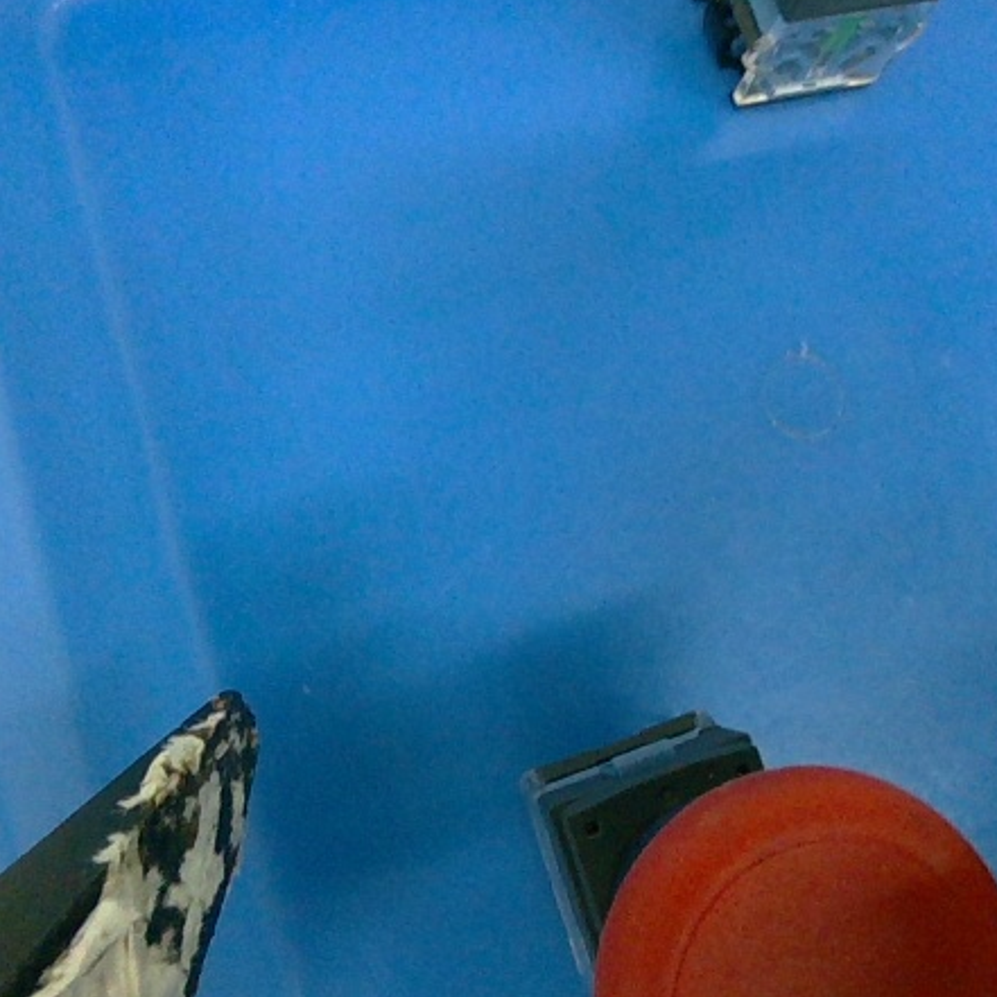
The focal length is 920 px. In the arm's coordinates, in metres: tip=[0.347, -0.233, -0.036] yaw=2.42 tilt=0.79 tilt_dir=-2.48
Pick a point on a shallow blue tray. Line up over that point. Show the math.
Shallow blue tray: at (385, 403)
Going straight down, the gripper lands at: (570, 731)
Gap right in the image ~ -0.030 m
Gap up in the image ~ 0.054 m
Image right, in the arm's axes = (cos(yaw), sin(yaw)) = (cos(2.42), sin(2.42)) = (-0.751, 0.661)
Image up, in the arm's axes = (-sin(yaw), cos(yaw)) = (-0.661, -0.751)
Move = gap right * image right + gap up * image up = -0.030 * (-0.751, 0.661) + 0.054 * (-0.661, -0.751) = (-0.013, -0.060) m
Goal = tip + move = (0.347, -0.233) + (-0.013, -0.060) = (0.334, -0.293) m
Length of the move = sqrt((-0.013)**2 + (-0.060)**2) = 0.061 m
Lined up before the move (within 0.02 m)? 0.061 >= 0.02, so no
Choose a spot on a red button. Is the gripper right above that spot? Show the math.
Red button: at (812, 903)
Going straight down, the gripper lands at: (570, 731)
Gap right in the image ~ 0.007 m
Gap up in the image ~ -0.015 m
Image right, in the arm's axes = (cos(yaw), sin(yaw)) = (cos(2.42), sin(2.42)) = (-0.751, 0.661)
Image up, in the arm's axes = (-sin(yaw), cos(yaw)) = (-0.661, -0.751)
Move = gap right * image right + gap up * image up = 0.007 * (-0.751, 0.661) + (-0.015) * (-0.661, -0.751) = (0.005, 0.016) m
Goal = tip + move = (0.347, -0.233) + (0.005, 0.016) = (0.352, -0.217) m
Length of the move = sqrt(0.005**2 + 0.016**2) = 0.017 m
Lined up (within 0.02 m)? 0.017 < 0.02, so yes
